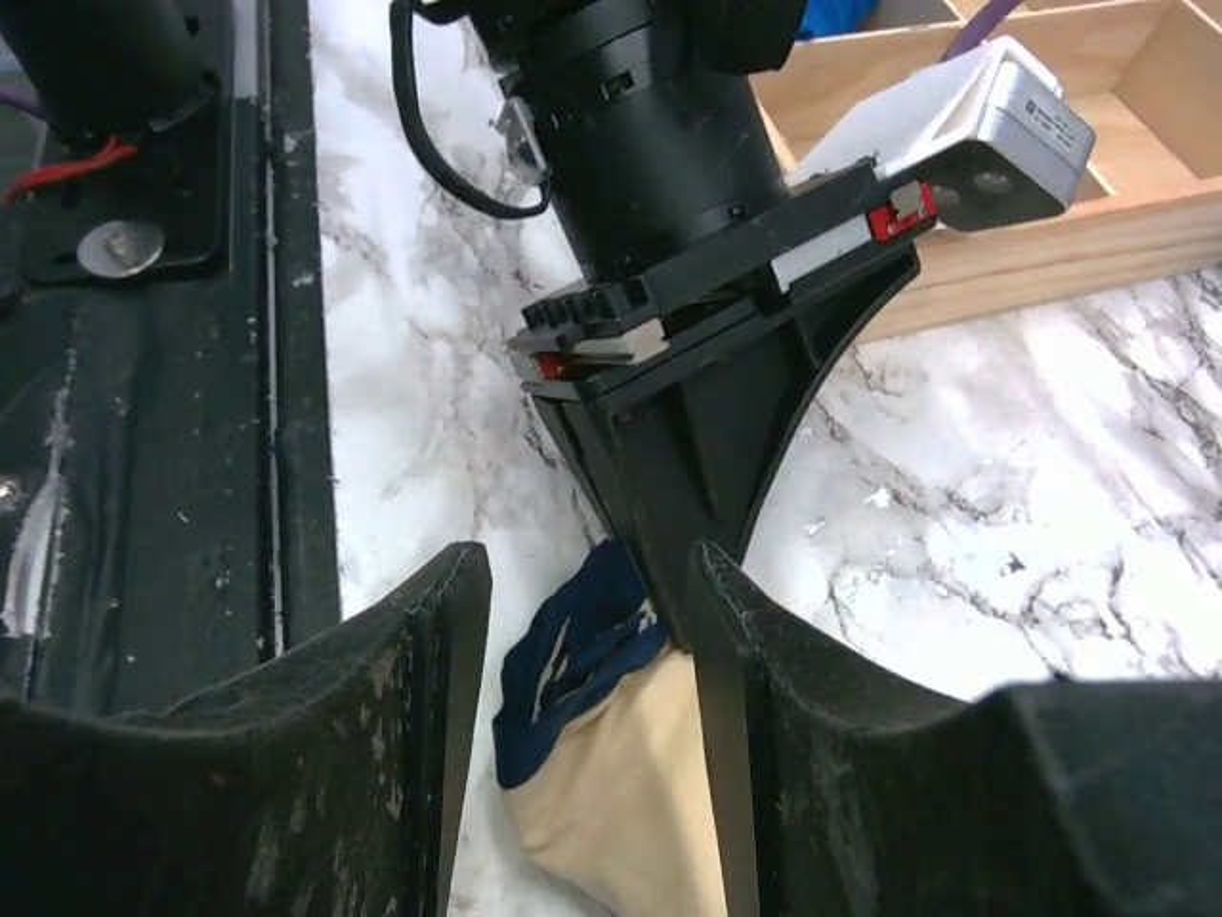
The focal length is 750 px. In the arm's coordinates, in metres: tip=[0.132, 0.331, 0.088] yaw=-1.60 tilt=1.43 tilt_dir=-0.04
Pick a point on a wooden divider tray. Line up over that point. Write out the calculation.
Wooden divider tray: pixel (1135, 65)
Spot straight below the gripper: (580, 661)
Error right in the image ~ 0.253 m
Error up in the image ~ 0.276 m
Image right, in the arm's axes = (cos(yaw), sin(yaw)) = (cos(-1.60), sin(-1.60)) = (-0.029, -1.000)
Image up, in the arm's axes = (-sin(yaw), cos(yaw)) = (1.000, -0.029)
Move = error right * image right + error up * image up = 0.253 * (-0.029, -1.000) + 0.276 * (1.000, -0.029) = (0.269, -0.261) m
Goal = tip + move = (0.132, 0.331) + (0.269, -0.261) = (0.401, 0.070) m
Length of the move = sqrt(0.269**2 + (-0.261)**2) = 0.375 m
Lined up already (within 0.02 m)? 0.375 >= 0.02, so no
